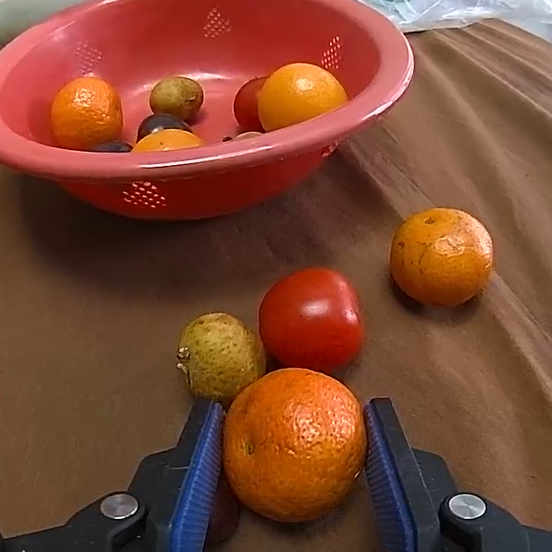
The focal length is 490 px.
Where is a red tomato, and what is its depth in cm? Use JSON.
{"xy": [308, 316], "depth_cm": 14.1}
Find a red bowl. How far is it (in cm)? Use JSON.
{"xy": [220, 31], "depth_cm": 25.9}
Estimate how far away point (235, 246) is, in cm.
19.0
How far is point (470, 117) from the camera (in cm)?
25.8
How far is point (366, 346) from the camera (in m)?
0.164
